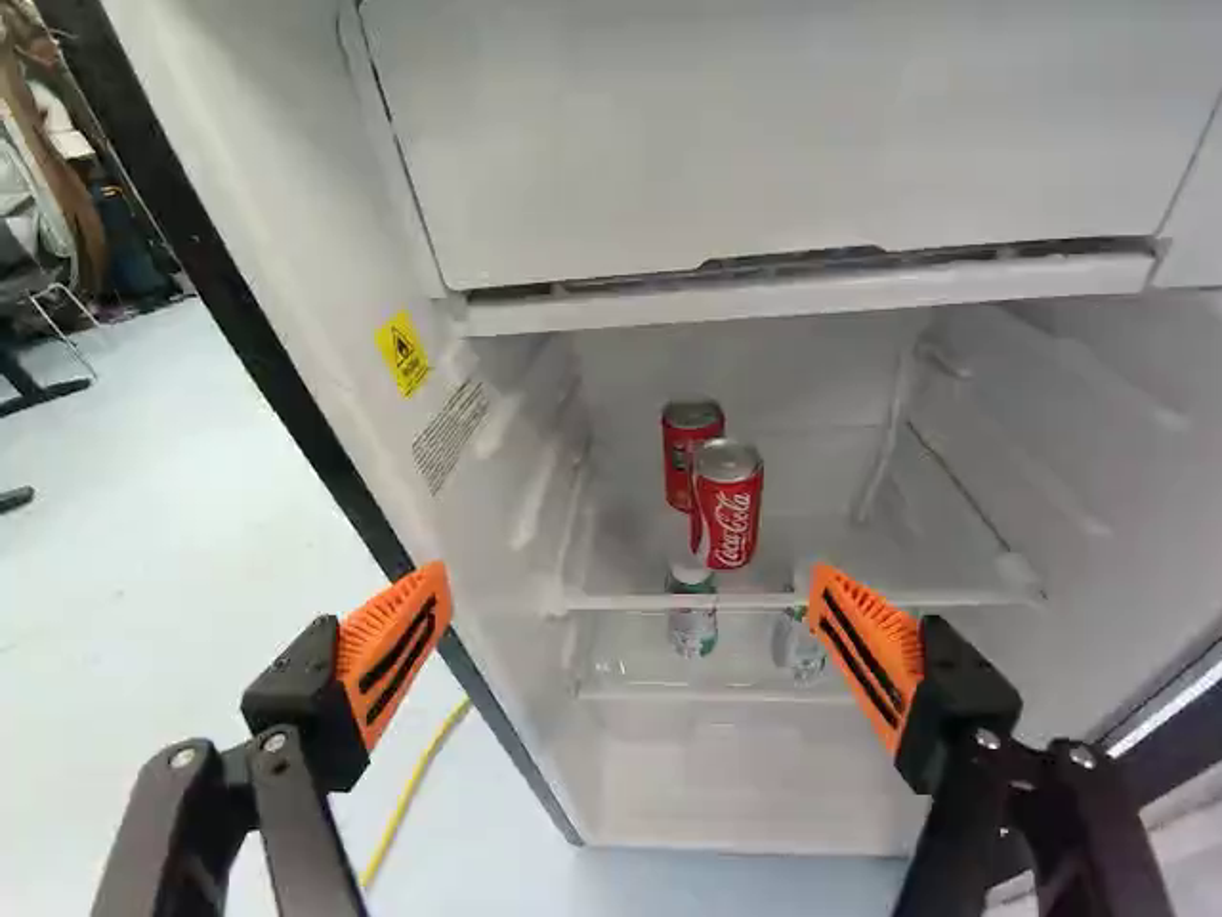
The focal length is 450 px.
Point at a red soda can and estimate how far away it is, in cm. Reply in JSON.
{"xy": [728, 467], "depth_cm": 34.7}
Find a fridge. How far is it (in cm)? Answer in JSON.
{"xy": [909, 234], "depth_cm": 20.1}
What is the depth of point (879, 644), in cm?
13.2
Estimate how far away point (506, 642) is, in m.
0.316
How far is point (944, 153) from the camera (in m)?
0.181
